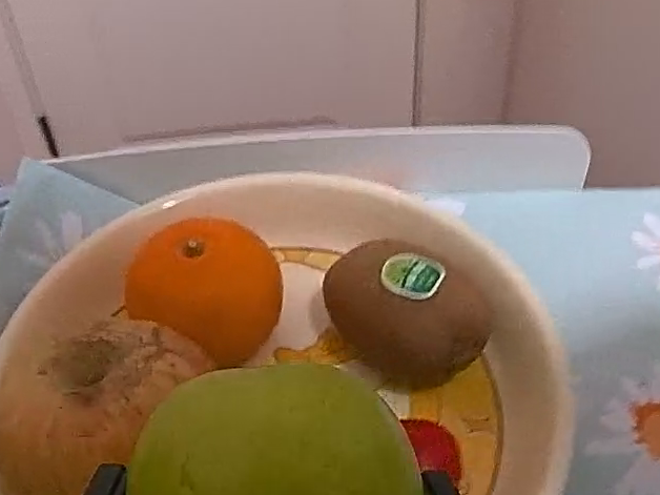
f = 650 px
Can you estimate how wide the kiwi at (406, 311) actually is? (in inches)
Approx. 2.3 inches.
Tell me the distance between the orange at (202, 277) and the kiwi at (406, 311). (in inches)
Approx. 2.7 inches.
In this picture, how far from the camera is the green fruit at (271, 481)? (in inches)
Approx. 3.5 inches.
